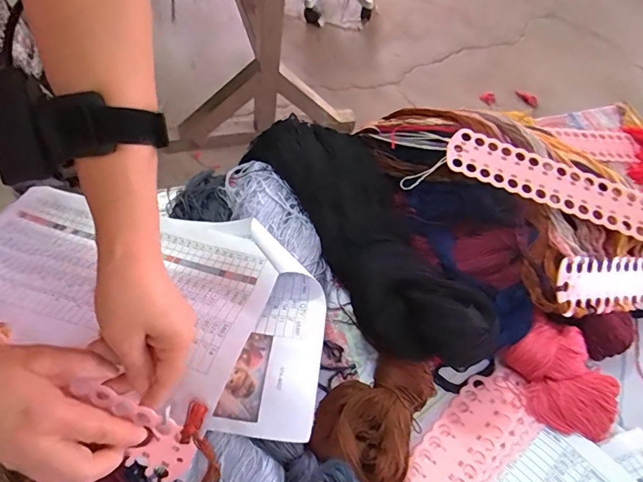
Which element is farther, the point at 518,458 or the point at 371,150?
the point at 371,150

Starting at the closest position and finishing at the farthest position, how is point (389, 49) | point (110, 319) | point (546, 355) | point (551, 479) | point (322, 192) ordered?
point (110, 319), point (551, 479), point (546, 355), point (322, 192), point (389, 49)

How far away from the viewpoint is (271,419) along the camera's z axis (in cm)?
31.4

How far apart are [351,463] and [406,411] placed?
0.214 ft

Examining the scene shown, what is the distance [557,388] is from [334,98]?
1222mm

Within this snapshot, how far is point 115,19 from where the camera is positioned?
247 millimetres

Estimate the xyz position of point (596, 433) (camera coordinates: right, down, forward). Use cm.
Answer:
(26.0, 18.2, 37.9)

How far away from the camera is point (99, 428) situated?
0.274 metres

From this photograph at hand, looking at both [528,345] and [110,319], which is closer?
[110,319]

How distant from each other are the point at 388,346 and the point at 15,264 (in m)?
0.352

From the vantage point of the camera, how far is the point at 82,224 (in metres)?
0.434

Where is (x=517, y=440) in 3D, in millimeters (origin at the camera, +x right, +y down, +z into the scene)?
(186, 189, 382)

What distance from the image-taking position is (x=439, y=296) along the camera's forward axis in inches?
14.10

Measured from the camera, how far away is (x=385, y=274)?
39.3 cm

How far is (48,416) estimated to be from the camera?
260mm

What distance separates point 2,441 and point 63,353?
59 millimetres

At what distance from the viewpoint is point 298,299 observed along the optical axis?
38.3 cm

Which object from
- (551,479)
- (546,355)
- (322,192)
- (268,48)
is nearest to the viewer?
(551,479)

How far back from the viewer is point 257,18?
105.1cm

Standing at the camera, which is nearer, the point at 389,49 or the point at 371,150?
the point at 371,150

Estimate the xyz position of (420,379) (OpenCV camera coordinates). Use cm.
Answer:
(9.2, 12.8, 38.0)

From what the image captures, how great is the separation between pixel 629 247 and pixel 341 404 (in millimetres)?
352

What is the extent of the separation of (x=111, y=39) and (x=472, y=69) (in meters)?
1.780
